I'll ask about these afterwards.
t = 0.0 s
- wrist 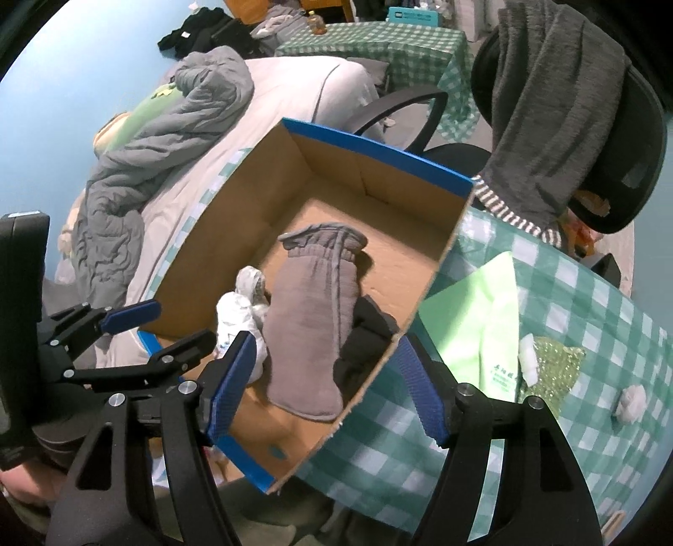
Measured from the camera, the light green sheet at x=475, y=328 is 23.9cm away.
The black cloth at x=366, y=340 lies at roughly 23.2cm from the camera.
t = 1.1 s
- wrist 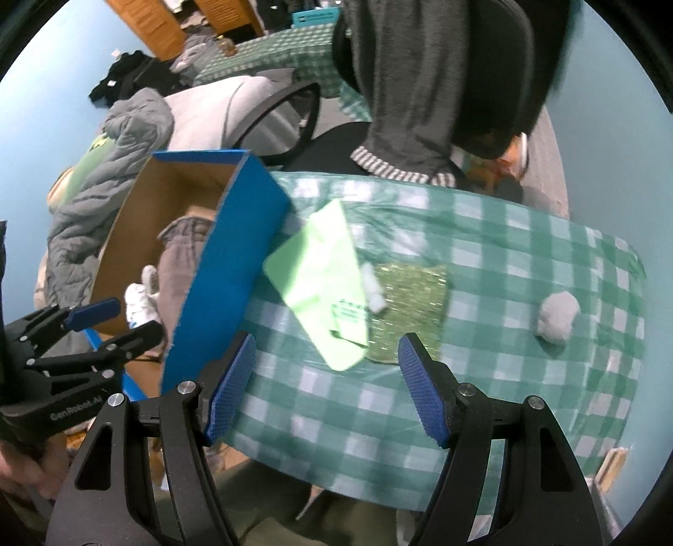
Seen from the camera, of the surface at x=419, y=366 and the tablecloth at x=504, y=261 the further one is the tablecloth at x=504, y=261.
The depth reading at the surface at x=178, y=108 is 101.0cm.
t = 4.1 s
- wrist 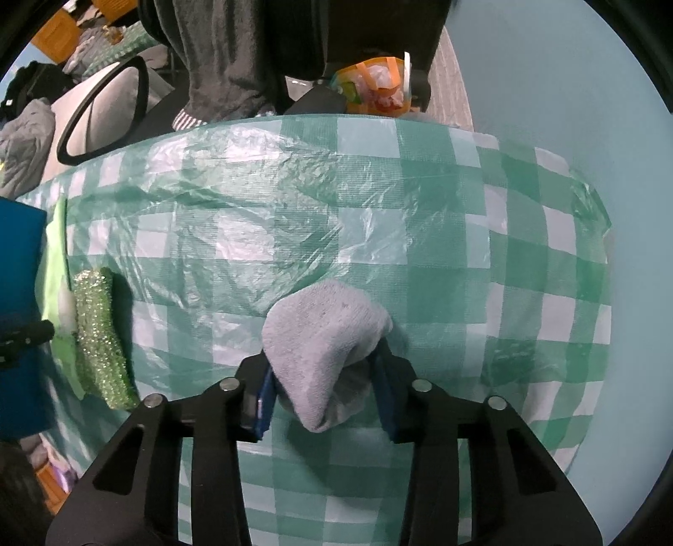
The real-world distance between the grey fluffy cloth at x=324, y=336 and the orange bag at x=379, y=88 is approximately 66.5cm.
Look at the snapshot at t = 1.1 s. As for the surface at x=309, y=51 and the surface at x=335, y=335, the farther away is the surface at x=309, y=51.
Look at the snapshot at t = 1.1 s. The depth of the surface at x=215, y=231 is 22.5cm.
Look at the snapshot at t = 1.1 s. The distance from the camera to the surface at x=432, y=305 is 24.3cm.
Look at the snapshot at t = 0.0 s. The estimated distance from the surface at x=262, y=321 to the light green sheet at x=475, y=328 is 23.2cm.
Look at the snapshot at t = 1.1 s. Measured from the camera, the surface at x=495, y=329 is 23.2cm away.
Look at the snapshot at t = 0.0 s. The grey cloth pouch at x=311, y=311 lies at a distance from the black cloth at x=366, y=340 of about 5.9cm.
